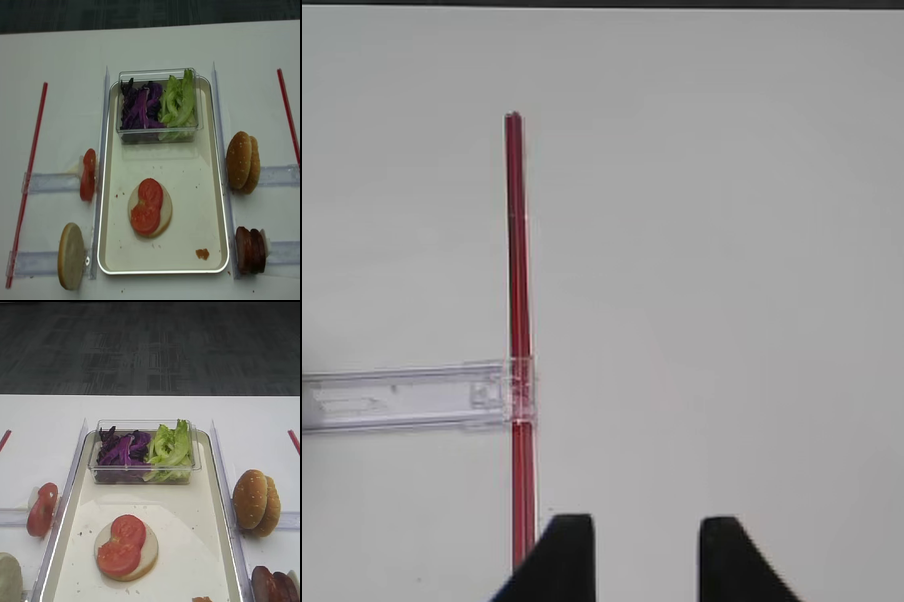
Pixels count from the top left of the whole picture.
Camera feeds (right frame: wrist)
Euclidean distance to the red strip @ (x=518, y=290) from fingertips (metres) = 0.343
